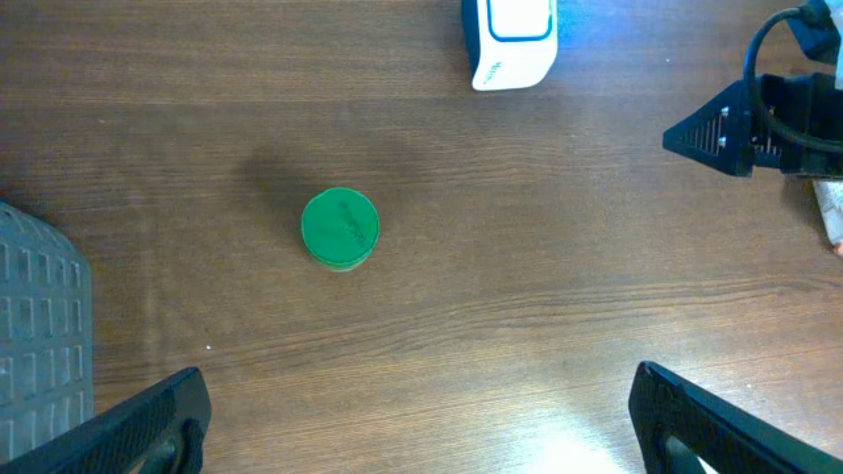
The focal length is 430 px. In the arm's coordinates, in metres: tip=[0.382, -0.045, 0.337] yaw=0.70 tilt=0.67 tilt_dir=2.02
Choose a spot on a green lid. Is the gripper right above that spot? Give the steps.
Green lid: pixel (340, 223)
Spot straight below the gripper: (355, 335)
Error right in the image ≈ -0.019 m
Error up in the image ≈ 0.095 m
Image right, in the arm's axes = (cos(yaw), sin(yaw)) = (cos(0.70), sin(0.70)) = (0.765, 0.644)
Image up, in the arm's axes = (-sin(yaw), cos(yaw)) = (-0.644, 0.765)
Move = error right · image right + error up · image up = -0.019 · (0.765, 0.644) + 0.095 · (-0.644, 0.765) = (-0.076, 0.060) m
New position = tip + move = (0.382, -0.045) + (-0.076, 0.060) = (0.306, 0.015) m
Distance to move = √((-0.076)² + 0.060²) = 0.097 m
Lined up (within 0.02 m)? 0.097 ≥ 0.02, so no
